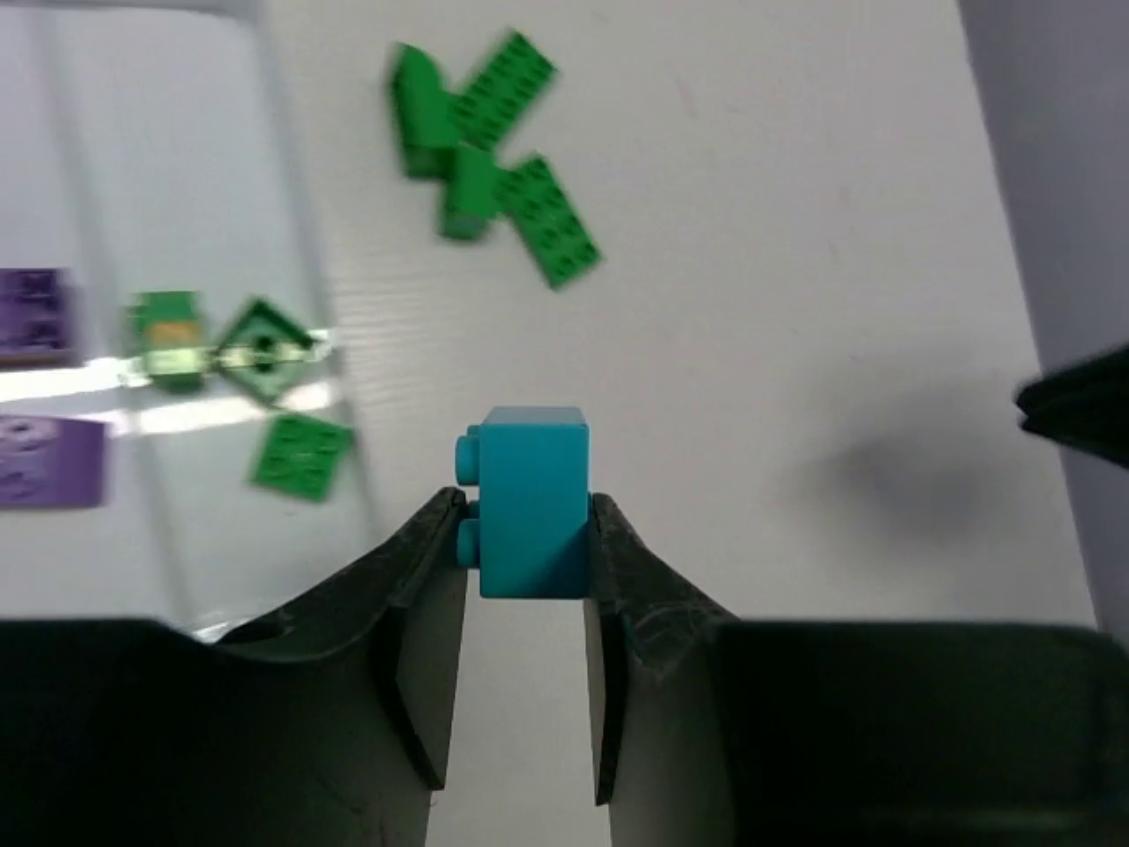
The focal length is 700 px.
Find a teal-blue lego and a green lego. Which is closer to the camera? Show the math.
Teal-blue lego: at (523, 537), depth ≈ 12.6 cm
Green lego: at (304, 449), depth ≈ 28.2 cm
Comparison: 12.6 < 28.2
Closer to the camera: teal-blue lego
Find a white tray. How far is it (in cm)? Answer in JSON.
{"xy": [150, 168], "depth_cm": 28.3}
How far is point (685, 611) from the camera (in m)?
0.08
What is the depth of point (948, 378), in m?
0.48
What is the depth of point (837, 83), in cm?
45.8
